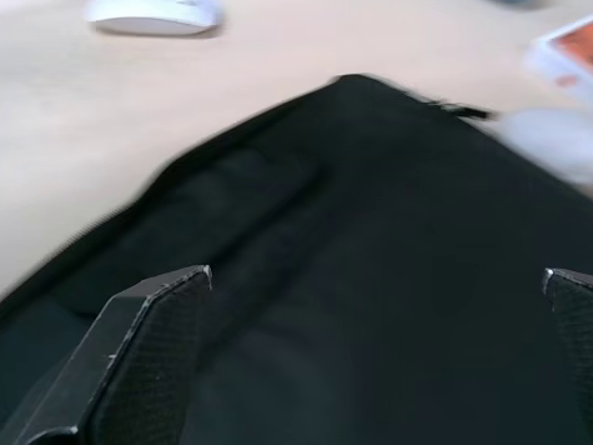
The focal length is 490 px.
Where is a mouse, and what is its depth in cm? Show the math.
Pixel: (149, 10)
Edge pixels: (86, 9), (220, 9)
Span in pixels = 220 - 86 = 134 px
Real span: about 11.0 cm
Depth = focal length * real span / span in pixels = 490 * 11.0 / 134 = 40.2 cm
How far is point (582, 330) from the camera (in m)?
0.09
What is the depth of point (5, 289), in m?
0.26
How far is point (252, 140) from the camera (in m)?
0.30
